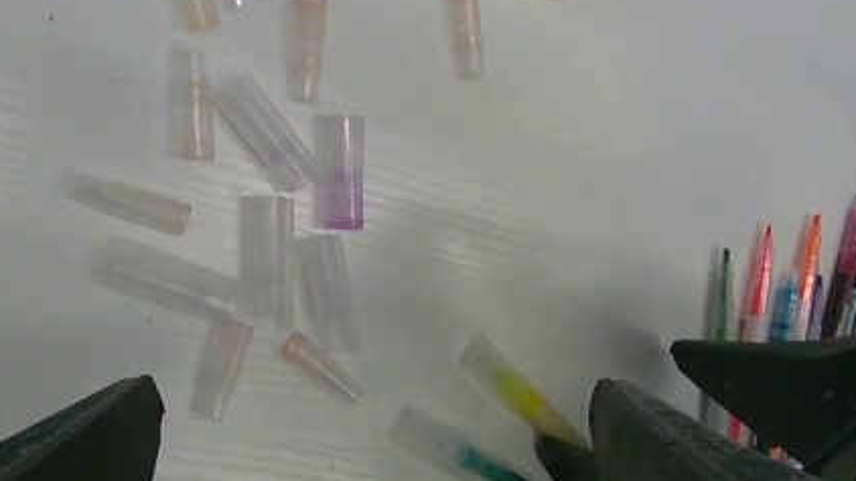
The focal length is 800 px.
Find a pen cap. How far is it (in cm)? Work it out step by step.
Location: (339, 132)
Opposite edges: (339, 114), (339, 228)
Size in pixels = 228 - 114 = 114 px
Actual size ≈ 3.8 cm
Distance from the camera = focal length * actual size / size in pixels = 800 * 3.8 / 114 = 26.7 cm
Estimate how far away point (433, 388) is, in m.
0.300
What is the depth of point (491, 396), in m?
0.314
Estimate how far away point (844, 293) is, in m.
0.417
